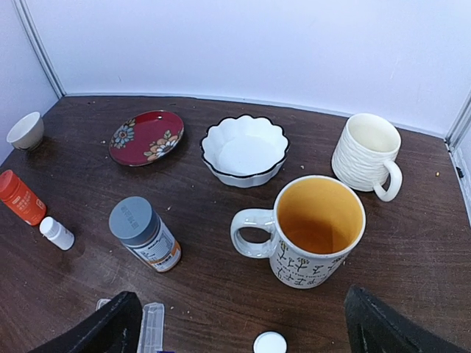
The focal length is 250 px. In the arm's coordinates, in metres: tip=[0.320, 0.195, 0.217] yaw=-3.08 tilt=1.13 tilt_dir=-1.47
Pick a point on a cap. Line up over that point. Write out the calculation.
Cap: at (270, 342)
Going straight down, the gripper lands at: (256, 337)
Error right in the image ≈ 0.014 m
Error up in the image ≈ -0.009 m
Image right, in the arm's axes = (cos(yaw), sin(yaw)) = (cos(-3.08), sin(-3.08)) = (-0.998, -0.062)
Image up, in the arm's axes = (-sin(yaw), cos(yaw)) = (0.062, -0.998)
Move = error right × image right + error up × image up = 0.014 × (-0.998, -0.062) + (-0.009) × (0.062, -0.998) = (-0.015, 0.008) m
Goal = tip + move = (0.320, 0.195) + (-0.015, 0.008) = (0.305, 0.203) m
Length of the move = √((-0.015)² + 0.008²) = 0.017 m
Already lined up (within 0.02 m)? 0.017 < 0.02, so yes
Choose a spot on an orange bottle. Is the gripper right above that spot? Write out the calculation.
Orange bottle: at (22, 195)
Going straight down, the gripper lands at: (256, 337)
Error right in the image ≈ -0.386 m
Error up in the image ≈ 0.162 m
Image right, in the arm's axes = (cos(yaw), sin(yaw)) = (cos(-3.08), sin(-3.08)) = (-0.998, -0.062)
Image up, in the arm's axes = (-sin(yaw), cos(yaw)) = (0.062, -0.998)
Move = error right × image right + error up × image up = -0.386 × (-0.998, -0.062) + 0.162 × (0.062, -0.998) = (0.395, -0.138) m
Goal = tip + move = (0.320, 0.195) + (0.395, -0.138) = (0.715, 0.057) m
Length of the move = √(0.395² + (-0.138)²) = 0.418 m
Lined up (within 0.02 m)? 0.418 ≥ 0.02, so no
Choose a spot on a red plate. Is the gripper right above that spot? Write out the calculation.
Red plate: at (148, 136)
Going straight down, the gripper lands at: (256, 337)
Error right in the image ≈ -0.199 m
Error up in the image ≈ 0.348 m
Image right, in the arm's axes = (cos(yaw), sin(yaw)) = (cos(-3.08), sin(-3.08)) = (-0.998, -0.062)
Image up, in the arm's axes = (-sin(yaw), cos(yaw)) = (0.062, -0.998)
Move = error right × image right + error up × image up = -0.199 × (-0.998, -0.062) + 0.348 × (0.062, -0.998) = (0.220, -0.335) m
Goal = tip + move = (0.320, 0.195) + (0.220, -0.335) = (0.540, -0.140) m
Length of the move = √(0.220² + (-0.335)²) = 0.401 m
Lined up (within 0.02 m)? 0.401 ≥ 0.02, so no
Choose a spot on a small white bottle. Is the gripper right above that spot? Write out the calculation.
Small white bottle: at (59, 235)
Going straight down, the gripper lands at: (256, 337)
Error right in the image ≈ -0.290 m
Error up in the image ≈ 0.111 m
Image right, in the arm's axes = (cos(yaw), sin(yaw)) = (cos(-3.08), sin(-3.08)) = (-0.998, -0.062)
Image up, in the arm's axes = (-sin(yaw), cos(yaw)) = (0.062, -0.998)
Move = error right × image right + error up × image up = -0.290 × (-0.998, -0.062) + 0.111 × (0.062, -0.998) = (0.296, -0.093) m
Goal = tip + move = (0.320, 0.195) + (0.296, -0.093) = (0.616, 0.102) m
Length of the move = √(0.296² + (-0.093)²) = 0.310 m
Lined up (within 0.02 m)? 0.310 ≥ 0.02, so no
